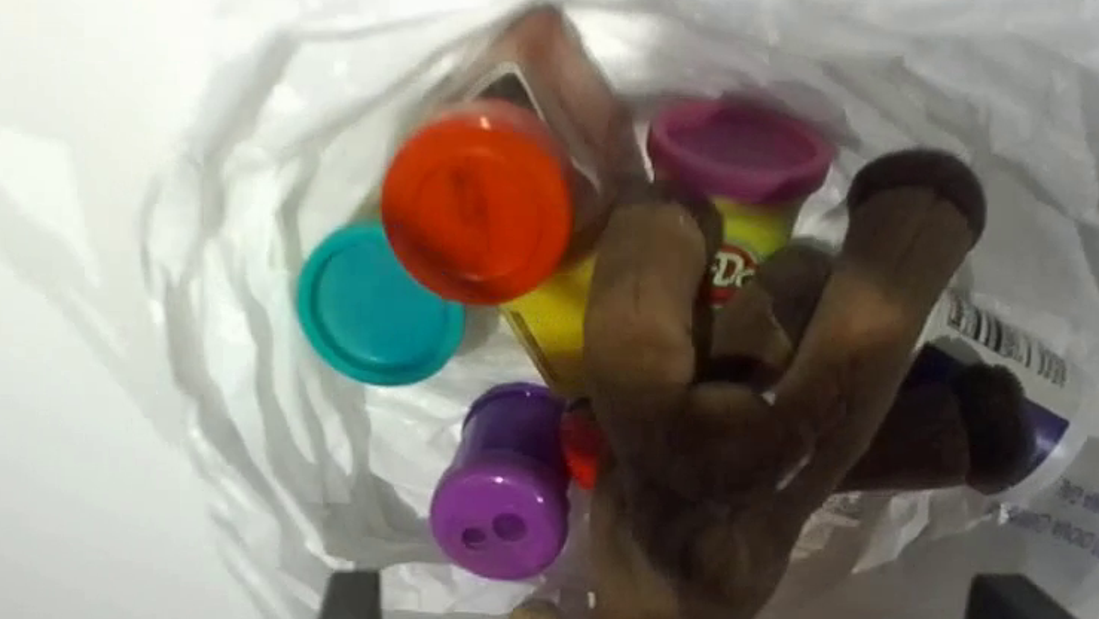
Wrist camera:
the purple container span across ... 4.1 cm.
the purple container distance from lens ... 34.9 cm.
